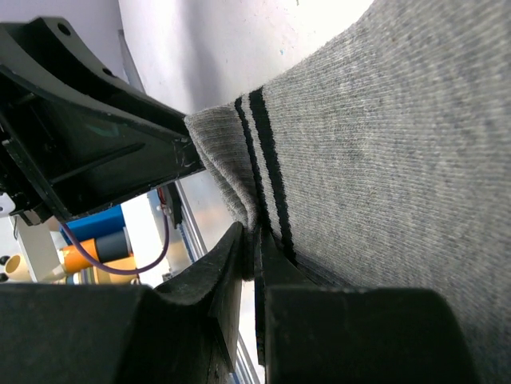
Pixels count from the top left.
- Does the sock lie left or right of the jaws?
- right
